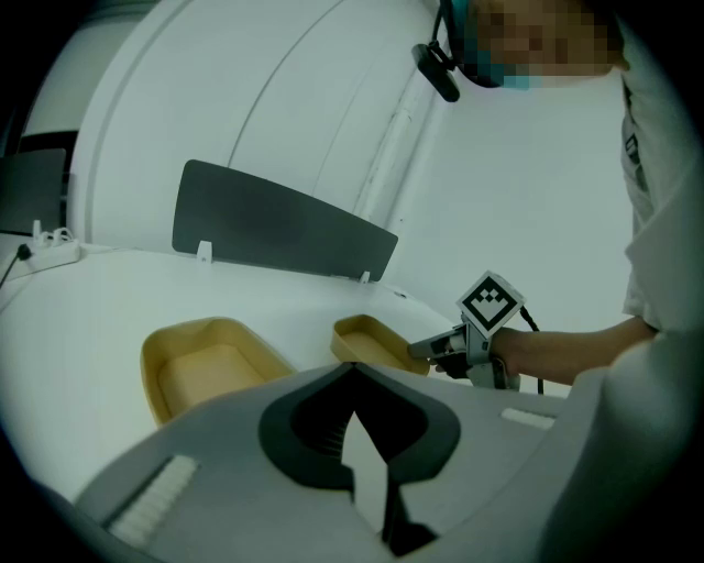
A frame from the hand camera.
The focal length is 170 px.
(1) I want to know how far the spot at pixel (x=495, y=342) is from the camera. [millimeters] Number only.
Solution: 163
(2) For this image, is the camera closer to the spot at pixel (x=217, y=183) or not, when compared with the spot at pixel (x=451, y=162)?
Solution: yes
(3) What distance separates the spot at pixel (x=252, y=233) from the camera in millimeters? Number only.
Solution: 413
(4) Is the spot at pixel (x=400, y=251) less than 500 mm away from where the picture was taken?
Solution: no
(5) In this photo, does the spot at pixel (x=354, y=210) lie less than 1200 mm from the point the shot was taken from?
Solution: yes
(6) From this vantage point, how far off is the spot at pixel (x=298, y=265) in millimeters? Number only.
Solution: 542
